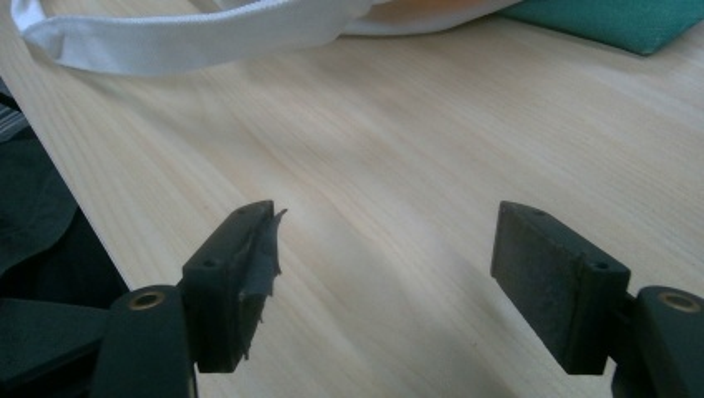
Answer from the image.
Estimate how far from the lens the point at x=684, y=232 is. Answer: Around 13.1 centimetres.
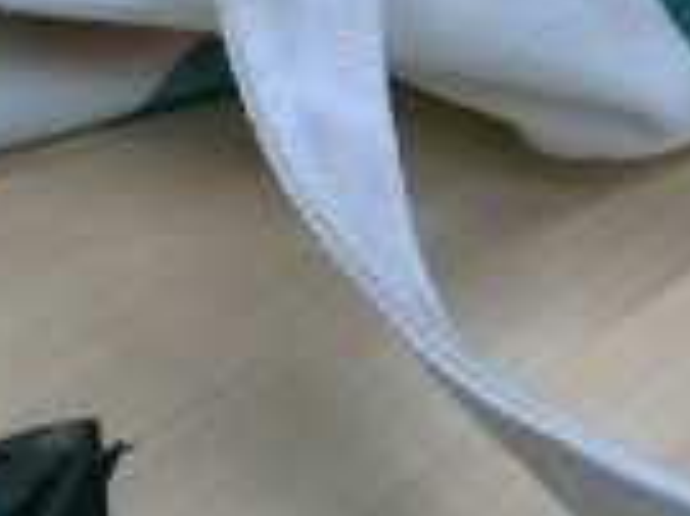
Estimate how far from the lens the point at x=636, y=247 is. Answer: Around 18.2 centimetres.
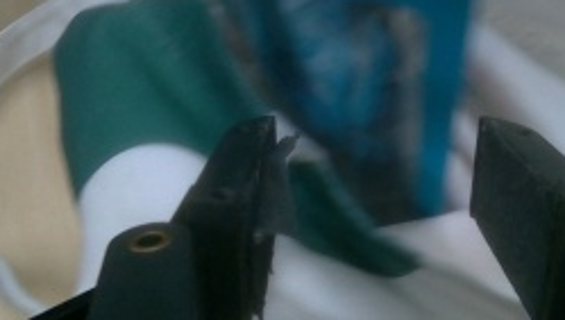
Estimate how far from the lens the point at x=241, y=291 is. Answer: Around 7.6 centimetres.
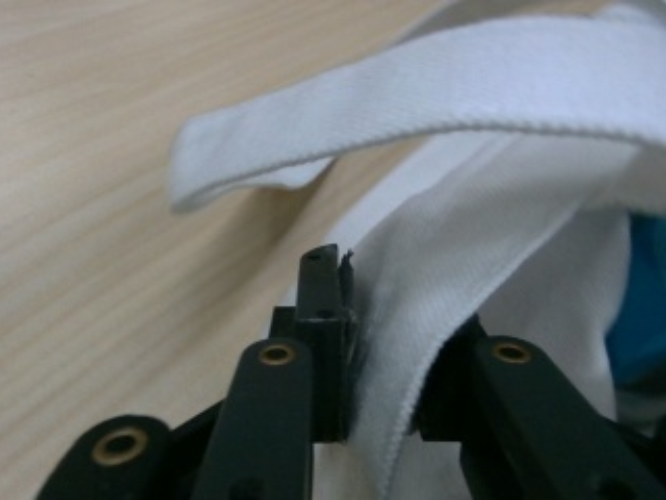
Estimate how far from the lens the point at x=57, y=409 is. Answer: Around 13.8 centimetres.
